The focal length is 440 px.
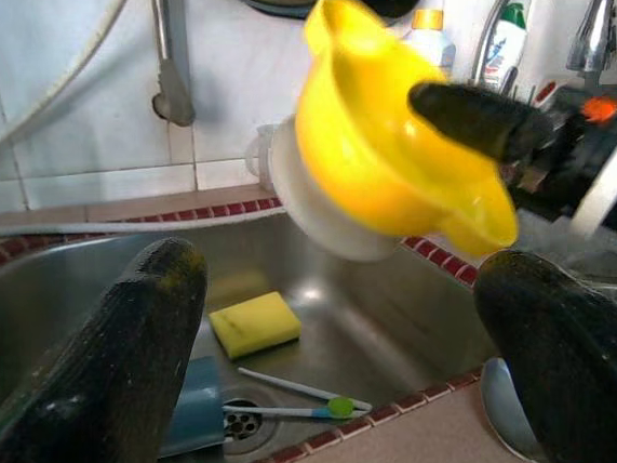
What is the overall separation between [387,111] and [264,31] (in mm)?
328

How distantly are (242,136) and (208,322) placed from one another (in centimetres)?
24.3

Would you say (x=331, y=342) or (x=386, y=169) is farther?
(x=331, y=342)

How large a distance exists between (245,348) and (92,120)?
30.9 centimetres

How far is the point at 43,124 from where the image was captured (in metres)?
0.460

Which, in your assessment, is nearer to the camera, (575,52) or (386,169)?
(386,169)

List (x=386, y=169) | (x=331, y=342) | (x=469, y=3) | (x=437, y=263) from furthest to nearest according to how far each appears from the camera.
1. (x=469, y=3)
2. (x=331, y=342)
3. (x=437, y=263)
4. (x=386, y=169)

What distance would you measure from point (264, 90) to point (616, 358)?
0.547m

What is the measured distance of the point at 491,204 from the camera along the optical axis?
23.7cm

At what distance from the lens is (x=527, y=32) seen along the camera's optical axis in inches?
29.19

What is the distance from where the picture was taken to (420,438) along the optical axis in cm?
22.9

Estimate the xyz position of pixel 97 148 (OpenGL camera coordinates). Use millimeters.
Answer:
(-240, 94, -494)

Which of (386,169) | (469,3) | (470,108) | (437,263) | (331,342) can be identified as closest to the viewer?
(386,169)

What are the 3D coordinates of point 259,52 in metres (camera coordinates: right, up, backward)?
(-0.061, 0.223, -0.540)

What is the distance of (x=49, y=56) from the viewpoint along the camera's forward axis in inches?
17.30

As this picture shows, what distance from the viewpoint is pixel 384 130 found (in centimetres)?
27.2

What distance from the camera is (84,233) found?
0.445 meters

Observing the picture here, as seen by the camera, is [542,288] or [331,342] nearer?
[542,288]

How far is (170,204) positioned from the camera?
0.519 m

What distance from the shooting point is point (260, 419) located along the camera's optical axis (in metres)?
0.438

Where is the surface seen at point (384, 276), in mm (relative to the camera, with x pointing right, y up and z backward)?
(87, -52, -502)

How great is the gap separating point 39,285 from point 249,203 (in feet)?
0.776

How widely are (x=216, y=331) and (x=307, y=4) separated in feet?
1.301
